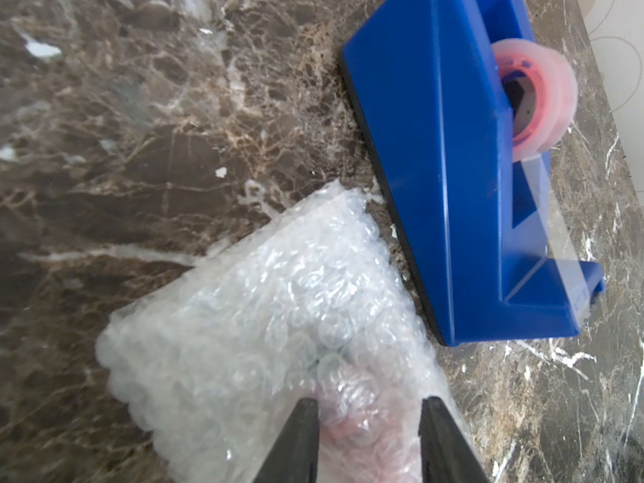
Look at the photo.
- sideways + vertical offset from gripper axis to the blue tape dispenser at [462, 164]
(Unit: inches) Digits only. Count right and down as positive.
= (1.5, -1.9)
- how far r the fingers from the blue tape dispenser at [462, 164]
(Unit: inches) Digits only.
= 3.7
